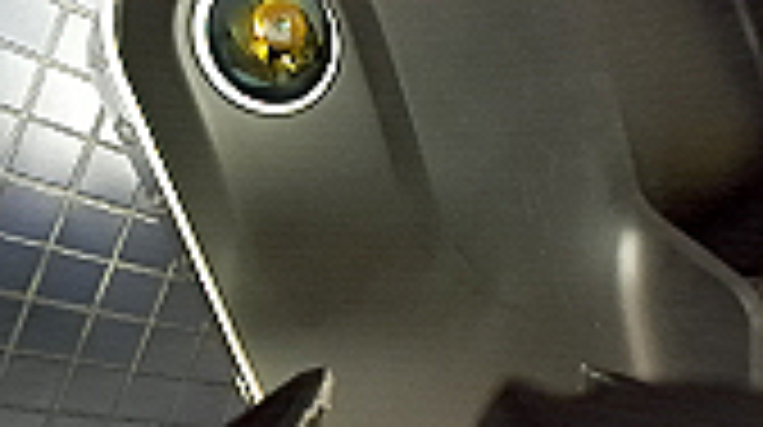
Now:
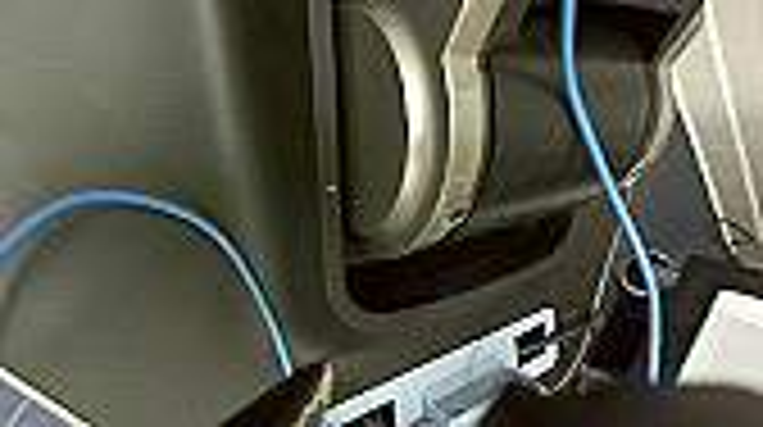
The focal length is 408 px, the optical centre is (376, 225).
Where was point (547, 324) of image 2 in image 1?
out of view
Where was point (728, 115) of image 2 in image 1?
out of view
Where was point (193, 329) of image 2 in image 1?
out of view
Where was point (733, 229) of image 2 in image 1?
out of view
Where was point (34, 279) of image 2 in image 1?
out of view
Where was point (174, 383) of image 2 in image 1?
out of view
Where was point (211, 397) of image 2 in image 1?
out of view
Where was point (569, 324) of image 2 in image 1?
out of view
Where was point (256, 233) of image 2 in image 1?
out of view
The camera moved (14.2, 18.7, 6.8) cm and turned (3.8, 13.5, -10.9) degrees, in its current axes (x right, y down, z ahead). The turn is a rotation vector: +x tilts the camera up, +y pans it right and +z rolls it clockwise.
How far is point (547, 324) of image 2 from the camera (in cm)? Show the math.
Same point in image 1: out of view, so can't triangulate
Depth ≈ 32.9 cm
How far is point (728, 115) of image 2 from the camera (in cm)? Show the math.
Same point in image 1: out of view, so can't triangulate
Depth ≈ 105.2 cm
